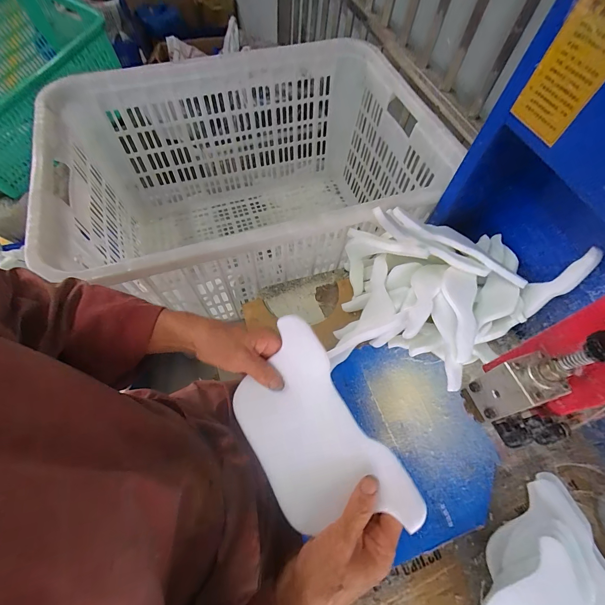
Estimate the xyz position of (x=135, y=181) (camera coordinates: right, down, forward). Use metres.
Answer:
(-0.491, -0.354, 0.918)

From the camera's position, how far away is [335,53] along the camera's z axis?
82.2 centimetres

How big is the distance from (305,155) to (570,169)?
0.777 meters

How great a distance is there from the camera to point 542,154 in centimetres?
38.9

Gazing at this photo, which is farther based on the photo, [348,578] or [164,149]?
[164,149]

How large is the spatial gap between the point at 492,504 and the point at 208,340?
473mm

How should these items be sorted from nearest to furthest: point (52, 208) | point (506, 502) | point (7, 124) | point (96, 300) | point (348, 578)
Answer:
point (348, 578), point (96, 300), point (506, 502), point (52, 208), point (7, 124)

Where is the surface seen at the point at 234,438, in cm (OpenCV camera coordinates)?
(-11.4, 22.9, 52.9)

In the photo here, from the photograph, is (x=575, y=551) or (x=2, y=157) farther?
(x=2, y=157)

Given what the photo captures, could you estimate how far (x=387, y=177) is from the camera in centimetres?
84.2

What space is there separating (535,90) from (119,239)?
2.806ft

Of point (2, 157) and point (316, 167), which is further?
point (316, 167)

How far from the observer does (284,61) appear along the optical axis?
792 millimetres

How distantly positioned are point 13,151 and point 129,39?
3.924 ft

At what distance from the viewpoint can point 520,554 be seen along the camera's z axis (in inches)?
15.93

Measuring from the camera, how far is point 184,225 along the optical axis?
39.49 inches

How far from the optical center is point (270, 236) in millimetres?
505

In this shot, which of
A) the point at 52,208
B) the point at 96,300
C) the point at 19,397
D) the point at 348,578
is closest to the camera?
the point at 19,397

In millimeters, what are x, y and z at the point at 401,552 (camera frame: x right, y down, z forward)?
(134, 335, 421)

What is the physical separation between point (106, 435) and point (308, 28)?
140.0cm

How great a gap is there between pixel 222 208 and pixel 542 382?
3.188ft

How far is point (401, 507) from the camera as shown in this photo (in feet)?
0.985

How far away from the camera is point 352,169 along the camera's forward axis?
3.228 feet
